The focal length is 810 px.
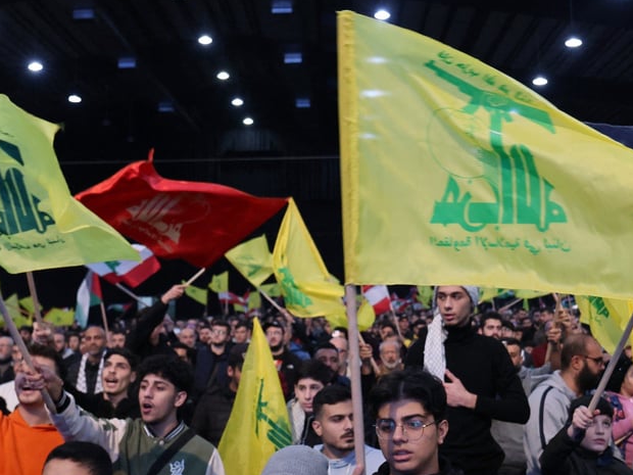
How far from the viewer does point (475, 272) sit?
2304 millimetres

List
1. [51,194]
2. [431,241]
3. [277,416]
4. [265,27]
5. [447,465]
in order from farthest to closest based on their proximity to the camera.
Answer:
[265,27] > [277,416] > [51,194] > [447,465] > [431,241]

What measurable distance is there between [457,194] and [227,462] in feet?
8.57

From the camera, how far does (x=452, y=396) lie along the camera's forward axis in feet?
12.4

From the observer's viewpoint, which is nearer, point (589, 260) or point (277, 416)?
point (589, 260)

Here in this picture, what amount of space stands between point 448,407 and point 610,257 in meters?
1.75

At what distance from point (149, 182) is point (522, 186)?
131 inches

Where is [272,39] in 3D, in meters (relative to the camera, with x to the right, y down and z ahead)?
(-0.94, -4.23, 17.28)

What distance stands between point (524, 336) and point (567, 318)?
3.46 m

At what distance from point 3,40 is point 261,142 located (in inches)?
420

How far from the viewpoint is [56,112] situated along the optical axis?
21848 mm

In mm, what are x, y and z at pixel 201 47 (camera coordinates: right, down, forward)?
(-2464, -4089, 17471)

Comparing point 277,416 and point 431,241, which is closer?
point 431,241

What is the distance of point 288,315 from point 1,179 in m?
6.24

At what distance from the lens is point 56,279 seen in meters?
27.2

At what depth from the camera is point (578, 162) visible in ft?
7.76

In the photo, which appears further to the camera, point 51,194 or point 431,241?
point 51,194

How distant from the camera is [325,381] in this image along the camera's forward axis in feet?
17.0

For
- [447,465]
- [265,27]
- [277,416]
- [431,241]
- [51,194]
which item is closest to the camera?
[431,241]

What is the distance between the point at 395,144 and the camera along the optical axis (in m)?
2.35

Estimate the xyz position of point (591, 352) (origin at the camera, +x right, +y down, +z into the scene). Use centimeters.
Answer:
(150, 63, 434)

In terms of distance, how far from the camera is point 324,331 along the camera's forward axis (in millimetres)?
16409

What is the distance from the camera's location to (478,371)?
409 cm
